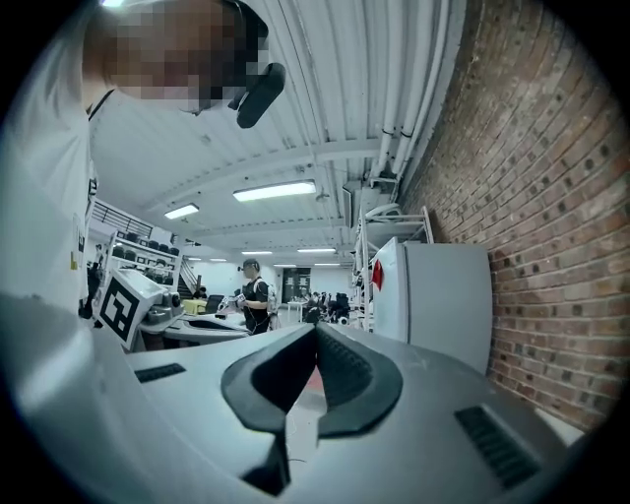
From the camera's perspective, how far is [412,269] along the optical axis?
561mm

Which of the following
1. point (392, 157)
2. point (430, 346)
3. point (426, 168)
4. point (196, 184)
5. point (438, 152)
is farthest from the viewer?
point (196, 184)

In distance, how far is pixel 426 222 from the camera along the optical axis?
3.623 feet

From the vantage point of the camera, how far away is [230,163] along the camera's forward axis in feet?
5.87

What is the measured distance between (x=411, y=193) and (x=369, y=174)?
2.225ft

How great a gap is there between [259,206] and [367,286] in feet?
8.72

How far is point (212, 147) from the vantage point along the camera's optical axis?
1470 mm

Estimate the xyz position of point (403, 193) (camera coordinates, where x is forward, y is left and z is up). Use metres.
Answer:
(1.820, -1.222, 0.798)

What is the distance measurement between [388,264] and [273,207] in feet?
8.98

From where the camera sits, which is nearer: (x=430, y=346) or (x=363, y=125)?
(x=430, y=346)

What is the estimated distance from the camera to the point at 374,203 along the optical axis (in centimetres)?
210.8

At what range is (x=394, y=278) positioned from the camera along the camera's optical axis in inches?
23.31

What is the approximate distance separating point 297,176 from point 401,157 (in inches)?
56.84

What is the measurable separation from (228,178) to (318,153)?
4.239 feet

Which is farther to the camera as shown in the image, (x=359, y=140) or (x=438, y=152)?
(x=359, y=140)

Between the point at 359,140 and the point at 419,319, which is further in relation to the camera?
the point at 359,140

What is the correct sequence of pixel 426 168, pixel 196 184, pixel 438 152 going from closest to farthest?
1. pixel 438 152
2. pixel 426 168
3. pixel 196 184

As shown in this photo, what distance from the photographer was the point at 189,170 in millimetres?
1789

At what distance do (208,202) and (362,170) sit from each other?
3.01 metres

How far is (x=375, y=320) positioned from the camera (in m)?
0.89

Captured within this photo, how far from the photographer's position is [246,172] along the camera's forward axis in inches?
68.22

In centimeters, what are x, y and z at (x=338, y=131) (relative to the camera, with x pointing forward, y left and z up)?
(137.9, -25.2, 132.5)

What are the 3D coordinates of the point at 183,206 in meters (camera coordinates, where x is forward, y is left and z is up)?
(2.135, 2.422, 0.816)
